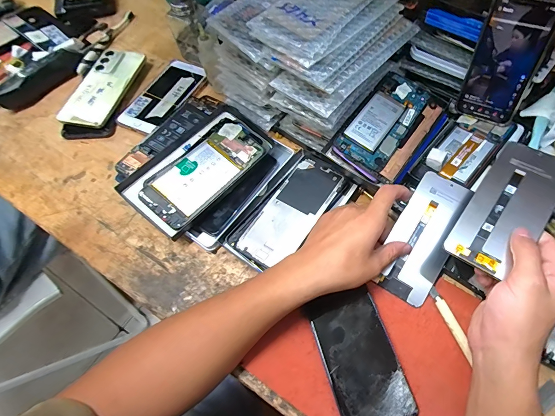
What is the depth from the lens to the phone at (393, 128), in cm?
43.0
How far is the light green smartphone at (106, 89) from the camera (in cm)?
53.8
